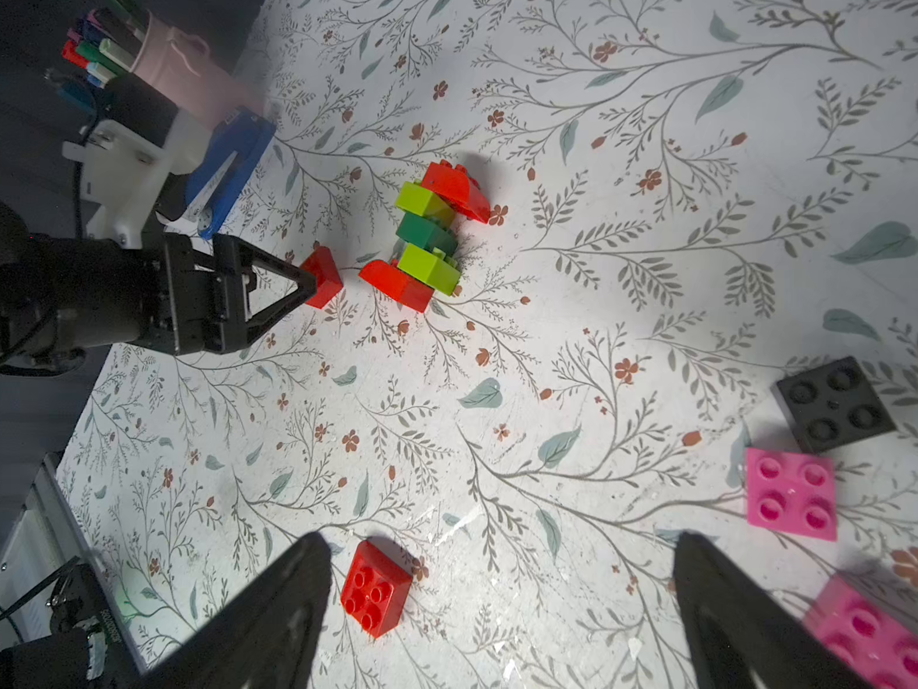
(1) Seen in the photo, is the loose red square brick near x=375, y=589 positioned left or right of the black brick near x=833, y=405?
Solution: left
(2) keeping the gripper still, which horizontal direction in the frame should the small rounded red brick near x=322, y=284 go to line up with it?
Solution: right
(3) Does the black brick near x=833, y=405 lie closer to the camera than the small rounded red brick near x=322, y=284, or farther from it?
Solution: closer
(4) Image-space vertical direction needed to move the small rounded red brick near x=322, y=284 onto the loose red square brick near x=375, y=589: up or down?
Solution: down
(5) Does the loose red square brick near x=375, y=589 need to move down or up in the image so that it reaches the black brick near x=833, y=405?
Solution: up
